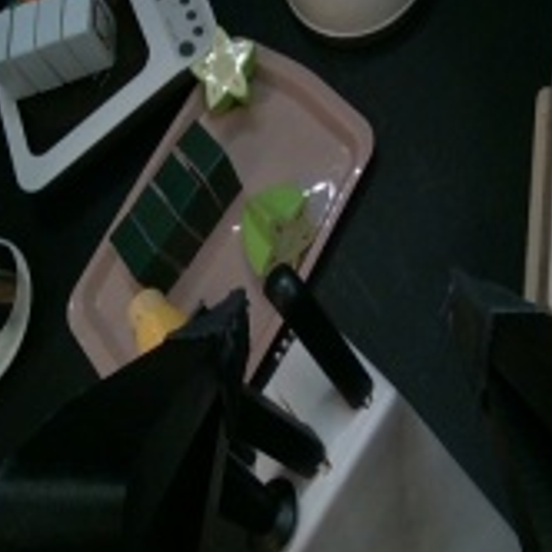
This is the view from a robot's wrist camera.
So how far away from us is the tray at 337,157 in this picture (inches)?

Approx. 14.7 in.

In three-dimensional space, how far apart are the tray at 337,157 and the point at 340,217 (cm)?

Approx. 3.5 cm.

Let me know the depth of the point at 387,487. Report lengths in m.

Approx. 0.208 m.

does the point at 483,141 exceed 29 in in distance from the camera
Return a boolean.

False

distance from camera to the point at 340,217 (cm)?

Approx. 36.3 cm.

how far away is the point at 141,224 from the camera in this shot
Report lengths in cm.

Approx. 36.6 cm.

